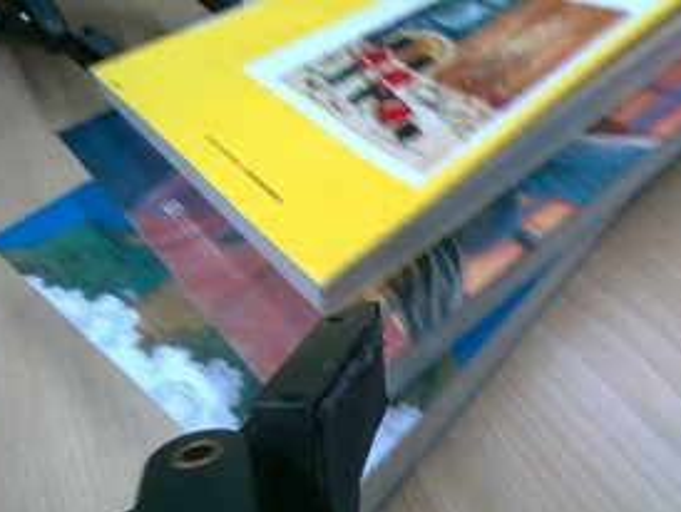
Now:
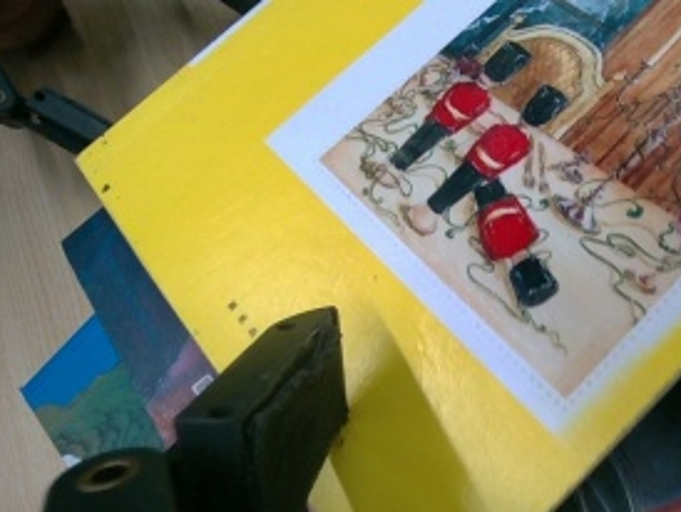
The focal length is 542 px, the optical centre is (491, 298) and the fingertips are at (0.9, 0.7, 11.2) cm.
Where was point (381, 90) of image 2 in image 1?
[321, 50]
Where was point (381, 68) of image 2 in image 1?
[322, 40]
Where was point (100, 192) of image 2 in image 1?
[113, 81]
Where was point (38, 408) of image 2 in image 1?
[3, 251]
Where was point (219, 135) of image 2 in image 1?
[211, 58]
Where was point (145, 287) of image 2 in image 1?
[130, 154]
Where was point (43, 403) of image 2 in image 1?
[8, 247]
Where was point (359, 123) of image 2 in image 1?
[306, 63]
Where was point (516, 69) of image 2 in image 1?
[406, 46]
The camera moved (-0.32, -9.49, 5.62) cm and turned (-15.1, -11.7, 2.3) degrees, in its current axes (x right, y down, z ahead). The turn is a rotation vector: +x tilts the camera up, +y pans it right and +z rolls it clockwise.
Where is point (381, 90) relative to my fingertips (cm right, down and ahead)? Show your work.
Same point in image 1: (321, 50)
Lens distortion: small
With the camera's turn undone = (321, 50) rotated by (15.1, 11.7, -2.3) degrees = (405, -127)
Parallax in y = -127 - 90 = -217 px
Pixels from centre = -127 - 298 = -425 px
Depth = (focal length * move down - pixels from centre * move ahead) / parallax = (542 * (-9.49) - (-425) * 5.62) / (-217) = (-5143.58 - (-2388.5)) / (-217) = -2755.08 / (-217) = 12.7 cm
Right of the camera = (x - centre x) * depth / focal length = (381 - 491) * 12.7 / 542 = -2.6 cm
Down from the camera = (y - centre y) * depth / focal length = (90 - 298) * 12.7 / 542 = -4.9 cm
Offset = (right, down, depth) - fingertips = (-2.6, -4.9, 12.7) - (0.9, 0.7, 11.2) = (-3.5, -5.6, 1.5) cm
Between the fingers? no
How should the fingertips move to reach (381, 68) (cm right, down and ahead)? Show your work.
Same point in image 1: (322, 40)
Lens distortion: small
With the camera's turn undone = (322, 40) rotated by (15.1, 11.7, -2.3) degrees = (405, -140)
Parallax in y = -140 - 68 = -208 px
Pixels from centre = -140 - 298 = -438 px
Depth = (focal length * move down - pixels from centre * move ahead) / parallax = (542 * (-9.49) - (-438) * 5.62) / (-208) = (-5143.58 - (-2461.56)) / (-208) = -2682.02 / (-208) = 12.9 cm
Right of the camera = (x - centre x) * depth / focal length = (381 - 491) * 12.9 / 542 = -2.6 cm
Down from the camera = (y - centre y) * depth / focal length = (68 - 298) * 12.9 / 542 = -5.5 cm
Offset = (right, down, depth) - fingertips = (-2.6, -5.5, 12.9) - (0.9, 0.7, 11.2) = (-3.5, -6.2, 1.7) cm
Between the fingers? no
